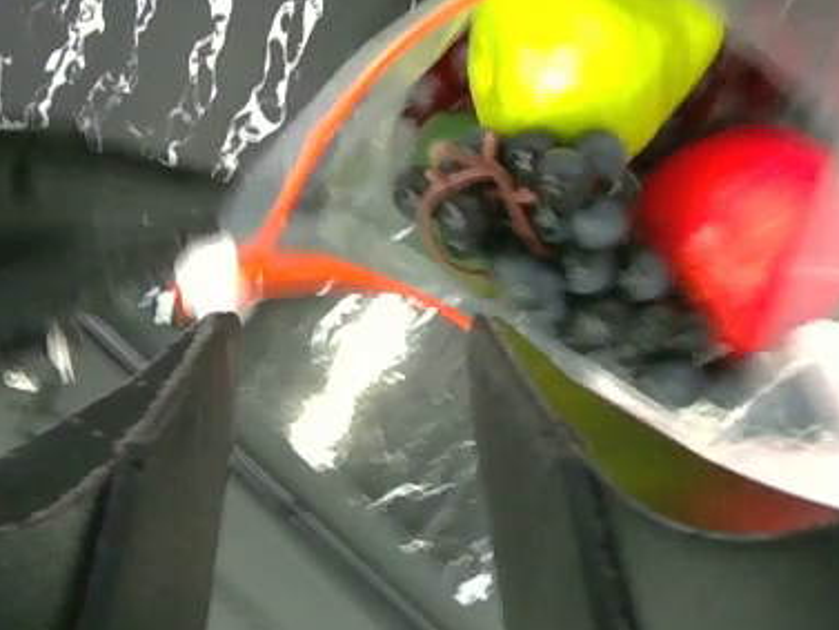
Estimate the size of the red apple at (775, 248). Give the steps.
Actual size ≈ 7.0 cm
Opposite edges: (702, 140), (821, 315)
Apparent size = √((821 − 702)² + (315 − 140)²) = 212 px
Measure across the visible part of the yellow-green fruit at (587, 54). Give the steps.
Actual size ≈ 8.4 cm
Opposite edges: (468, 33), (705, 75)
Apparent size = √((705 − 468)² + (75 − 33)²) = 241 px
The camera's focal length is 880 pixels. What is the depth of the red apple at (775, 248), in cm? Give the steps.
Depth = focal length × actual size / apparent size = 880 × 7.0 / 212 = 29.1 cm
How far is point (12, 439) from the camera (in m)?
0.549
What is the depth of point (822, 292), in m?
0.284
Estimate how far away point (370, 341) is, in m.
0.452
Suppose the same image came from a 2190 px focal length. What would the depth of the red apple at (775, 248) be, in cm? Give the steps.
Depth = focal length × actual size / apparent size = 2190 × 7.0 / 212 = 72.3 cm
